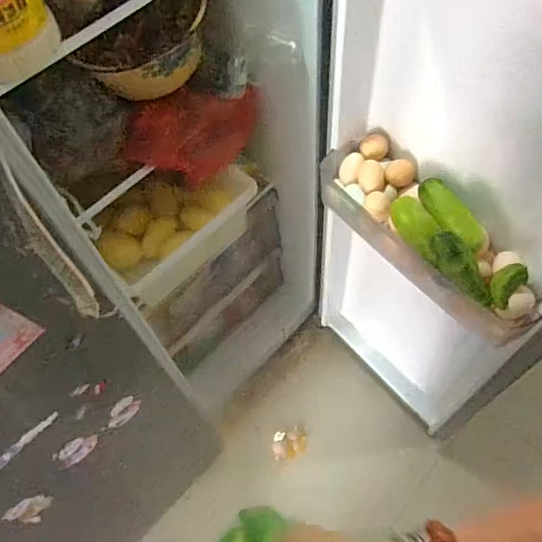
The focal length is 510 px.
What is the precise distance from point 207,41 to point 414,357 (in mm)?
855

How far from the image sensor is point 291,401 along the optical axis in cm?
139.8

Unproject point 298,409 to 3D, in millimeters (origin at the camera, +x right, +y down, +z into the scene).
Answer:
(76, 380, 1390)

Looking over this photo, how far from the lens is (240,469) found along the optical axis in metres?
1.318

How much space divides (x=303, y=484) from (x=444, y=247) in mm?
910

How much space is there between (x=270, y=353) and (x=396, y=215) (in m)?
0.816

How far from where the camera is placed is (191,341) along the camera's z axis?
125.9 centimetres

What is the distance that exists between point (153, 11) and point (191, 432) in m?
0.990

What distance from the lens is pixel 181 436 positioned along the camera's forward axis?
1.326m

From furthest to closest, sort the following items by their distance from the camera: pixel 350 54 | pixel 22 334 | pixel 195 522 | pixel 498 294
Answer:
1. pixel 195 522
2. pixel 350 54
3. pixel 498 294
4. pixel 22 334

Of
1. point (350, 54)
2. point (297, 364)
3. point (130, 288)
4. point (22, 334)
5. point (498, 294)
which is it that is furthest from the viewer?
point (297, 364)

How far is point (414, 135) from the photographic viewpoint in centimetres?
73.8

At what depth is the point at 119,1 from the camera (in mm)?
654

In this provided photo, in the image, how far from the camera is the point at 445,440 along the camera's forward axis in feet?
4.241

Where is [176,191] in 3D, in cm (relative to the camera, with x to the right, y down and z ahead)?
(-19.2, -16.0, 102.5)

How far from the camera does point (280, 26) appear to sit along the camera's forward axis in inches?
29.38

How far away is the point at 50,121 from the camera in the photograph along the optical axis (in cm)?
75.1

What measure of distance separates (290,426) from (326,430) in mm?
96

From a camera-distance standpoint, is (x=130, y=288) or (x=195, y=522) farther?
(x=195, y=522)

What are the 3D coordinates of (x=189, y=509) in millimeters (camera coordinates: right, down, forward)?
(-210, 613, 1298)

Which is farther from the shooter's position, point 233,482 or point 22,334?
point 233,482

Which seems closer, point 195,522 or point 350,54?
point 350,54

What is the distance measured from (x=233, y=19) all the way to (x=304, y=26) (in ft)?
0.447
